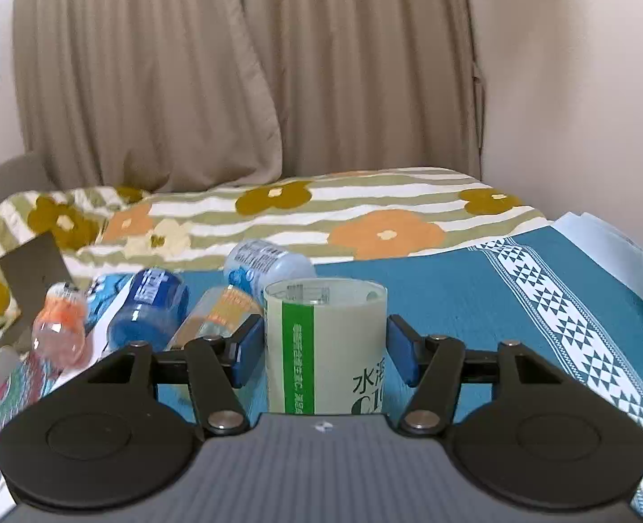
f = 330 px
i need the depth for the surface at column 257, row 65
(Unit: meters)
1.071 m
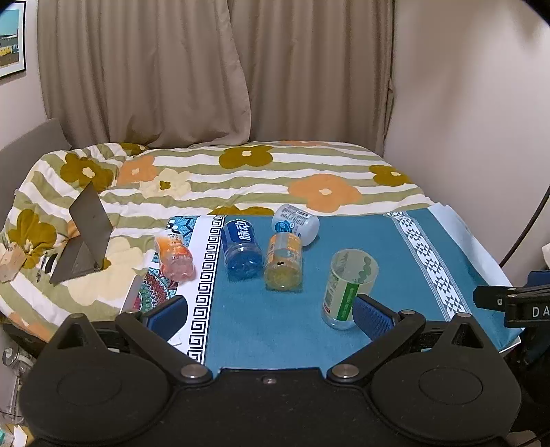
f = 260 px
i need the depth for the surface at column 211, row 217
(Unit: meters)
0.553 m
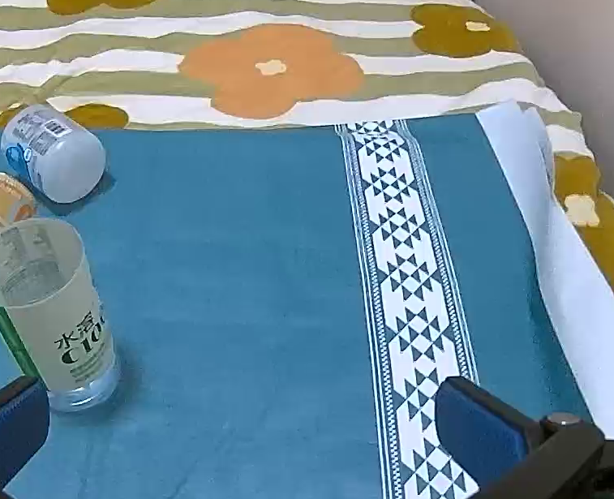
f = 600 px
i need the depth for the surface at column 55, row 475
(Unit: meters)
0.307 m
